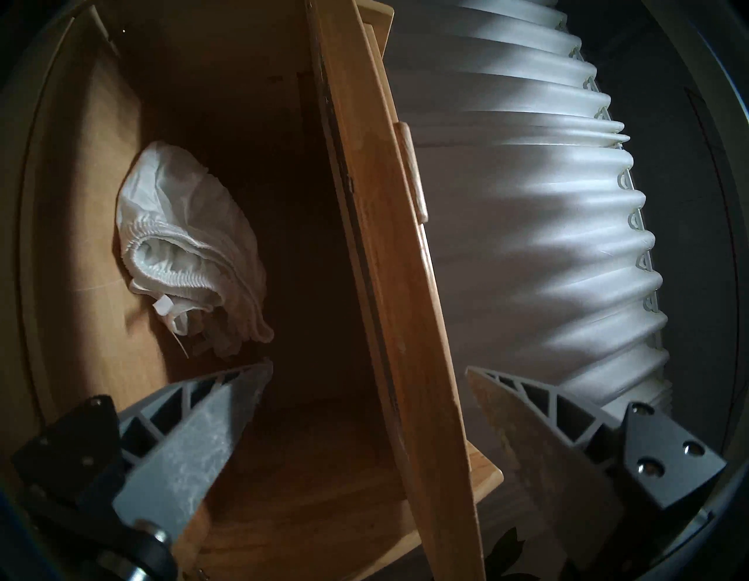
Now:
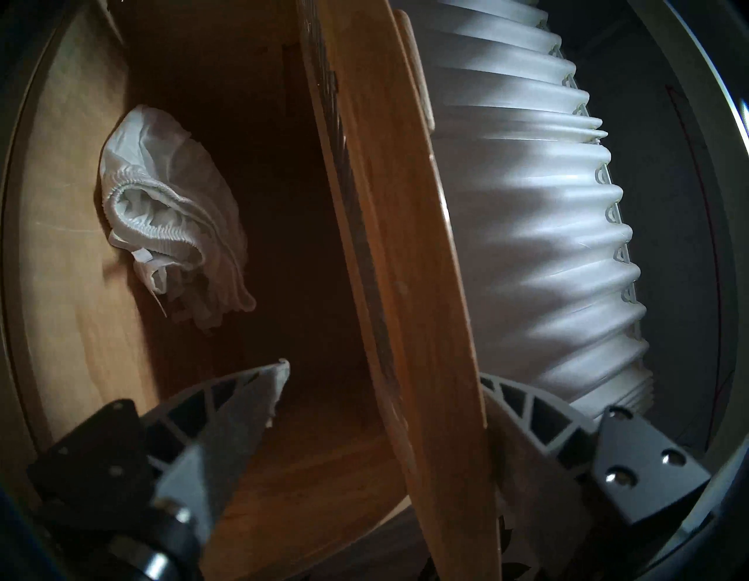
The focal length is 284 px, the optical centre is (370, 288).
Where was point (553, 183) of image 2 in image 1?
[573, 189]
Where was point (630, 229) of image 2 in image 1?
[652, 235]
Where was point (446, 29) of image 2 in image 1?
[462, 33]
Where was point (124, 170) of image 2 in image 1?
[141, 220]
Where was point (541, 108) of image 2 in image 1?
[560, 112]
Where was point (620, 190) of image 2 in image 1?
[643, 196]
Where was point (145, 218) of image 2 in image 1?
[166, 264]
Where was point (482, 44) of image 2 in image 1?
[500, 47]
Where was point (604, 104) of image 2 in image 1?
[624, 105]
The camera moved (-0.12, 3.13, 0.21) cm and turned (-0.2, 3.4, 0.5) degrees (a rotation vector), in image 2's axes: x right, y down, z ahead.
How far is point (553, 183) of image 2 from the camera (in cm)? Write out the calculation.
Same point in image 1: (573, 189)
Lens distortion: too large to triangulate
Estimated depth ≈ 133.7 cm
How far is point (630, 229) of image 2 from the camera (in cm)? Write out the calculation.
Same point in image 1: (652, 235)
Lens distortion: too large to triangulate
Estimated depth ≈ 144.8 cm
